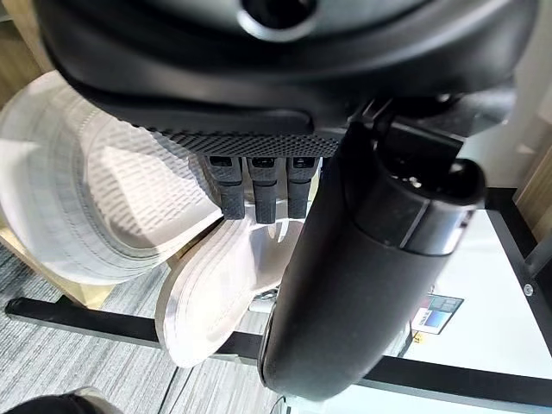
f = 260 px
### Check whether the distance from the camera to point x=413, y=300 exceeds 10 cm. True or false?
False

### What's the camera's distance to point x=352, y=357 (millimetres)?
Roughly 74 mm.

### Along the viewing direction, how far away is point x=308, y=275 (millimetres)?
Estimated at 67 mm.

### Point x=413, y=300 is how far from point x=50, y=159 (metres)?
roughly 0.156 m

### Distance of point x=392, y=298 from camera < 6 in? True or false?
True

